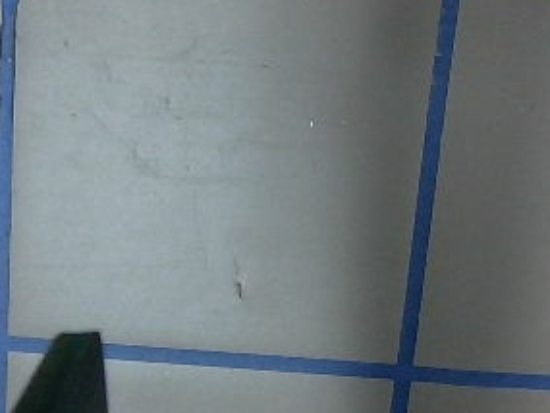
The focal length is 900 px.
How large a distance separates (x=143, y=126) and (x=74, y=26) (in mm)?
67

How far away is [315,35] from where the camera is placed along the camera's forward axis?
491mm

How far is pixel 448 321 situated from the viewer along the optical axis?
540 millimetres

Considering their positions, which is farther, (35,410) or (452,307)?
(452,307)

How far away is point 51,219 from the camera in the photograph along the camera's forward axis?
52.6 centimetres

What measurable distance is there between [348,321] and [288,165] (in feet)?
0.34

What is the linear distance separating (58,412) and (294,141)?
1.292ft

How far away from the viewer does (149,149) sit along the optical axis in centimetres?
51.2

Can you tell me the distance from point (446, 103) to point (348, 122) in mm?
56

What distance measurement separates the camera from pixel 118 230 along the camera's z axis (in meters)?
0.53

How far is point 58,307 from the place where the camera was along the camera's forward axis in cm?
54.2

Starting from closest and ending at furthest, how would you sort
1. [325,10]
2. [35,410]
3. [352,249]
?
[35,410] < [325,10] < [352,249]

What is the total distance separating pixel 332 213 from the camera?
522mm

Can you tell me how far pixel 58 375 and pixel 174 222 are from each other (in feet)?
1.30

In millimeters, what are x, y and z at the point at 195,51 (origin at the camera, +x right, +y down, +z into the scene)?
(-44, -86, 495)

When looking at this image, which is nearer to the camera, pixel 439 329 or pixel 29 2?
pixel 29 2

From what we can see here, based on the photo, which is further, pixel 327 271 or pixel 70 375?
pixel 327 271

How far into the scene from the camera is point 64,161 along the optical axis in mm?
515

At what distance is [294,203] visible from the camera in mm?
520

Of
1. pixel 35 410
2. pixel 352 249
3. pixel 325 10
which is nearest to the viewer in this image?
pixel 35 410

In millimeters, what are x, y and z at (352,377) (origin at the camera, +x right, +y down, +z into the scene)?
(47, 102, 552)

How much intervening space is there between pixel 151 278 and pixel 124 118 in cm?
9.6

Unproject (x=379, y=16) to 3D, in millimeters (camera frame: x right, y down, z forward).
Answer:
(57, -104, 487)
